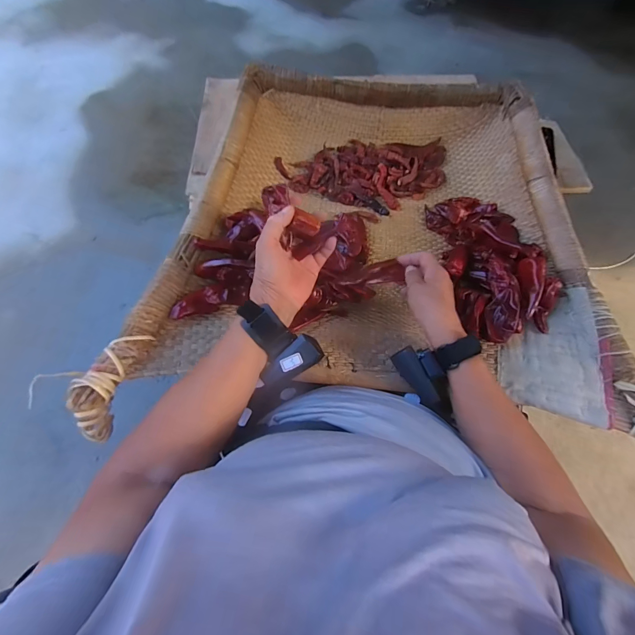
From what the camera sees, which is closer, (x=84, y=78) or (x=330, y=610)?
(x=330, y=610)

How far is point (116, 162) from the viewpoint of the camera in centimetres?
132.2

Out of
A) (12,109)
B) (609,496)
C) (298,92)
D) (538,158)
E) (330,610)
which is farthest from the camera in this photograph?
(12,109)

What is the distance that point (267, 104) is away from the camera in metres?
0.688

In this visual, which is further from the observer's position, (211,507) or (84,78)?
(84,78)

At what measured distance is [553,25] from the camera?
167.8cm

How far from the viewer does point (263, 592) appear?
196 millimetres

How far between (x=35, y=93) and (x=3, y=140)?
29.8 centimetres

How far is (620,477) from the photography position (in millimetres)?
907

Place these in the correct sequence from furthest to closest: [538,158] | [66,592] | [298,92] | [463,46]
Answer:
[463,46], [298,92], [538,158], [66,592]

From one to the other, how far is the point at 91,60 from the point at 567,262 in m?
2.183

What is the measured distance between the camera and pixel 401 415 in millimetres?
359

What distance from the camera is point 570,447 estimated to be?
938mm

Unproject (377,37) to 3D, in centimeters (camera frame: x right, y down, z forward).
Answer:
(34.5, -159.6, 184.7)

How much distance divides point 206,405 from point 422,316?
10.28 inches

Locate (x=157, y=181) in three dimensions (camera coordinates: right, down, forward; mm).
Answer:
(-602, -524, 1325)

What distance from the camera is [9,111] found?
58.74 inches

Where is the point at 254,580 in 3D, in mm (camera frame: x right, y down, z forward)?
(-33, 139, 202)

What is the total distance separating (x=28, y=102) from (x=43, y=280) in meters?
0.994

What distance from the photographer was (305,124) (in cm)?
72.9

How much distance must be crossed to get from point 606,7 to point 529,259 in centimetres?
225.4

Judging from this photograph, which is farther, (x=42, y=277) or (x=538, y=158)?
(x=42, y=277)

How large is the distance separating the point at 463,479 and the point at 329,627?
130 millimetres
